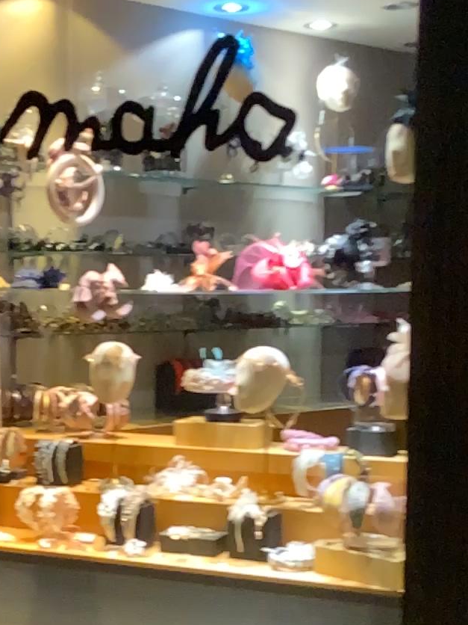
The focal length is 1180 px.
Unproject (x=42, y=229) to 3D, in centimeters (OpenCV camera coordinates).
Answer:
(-70, -30, 437)

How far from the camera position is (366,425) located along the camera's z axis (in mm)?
3817

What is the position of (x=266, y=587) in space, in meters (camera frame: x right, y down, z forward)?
(0.10, 0.84, 3.56)

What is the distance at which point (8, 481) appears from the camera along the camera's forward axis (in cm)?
426

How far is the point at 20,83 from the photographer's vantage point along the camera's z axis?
4724mm

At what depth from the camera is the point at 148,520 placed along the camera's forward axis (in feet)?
12.7

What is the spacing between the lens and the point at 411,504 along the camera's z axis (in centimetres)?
307

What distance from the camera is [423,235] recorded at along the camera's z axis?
9.99ft

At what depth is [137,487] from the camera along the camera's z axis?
13.4 feet

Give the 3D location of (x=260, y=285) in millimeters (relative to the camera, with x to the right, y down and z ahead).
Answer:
(86, -85, 3838)

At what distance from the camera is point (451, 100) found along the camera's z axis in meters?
3.01

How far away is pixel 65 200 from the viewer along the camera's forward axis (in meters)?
4.05
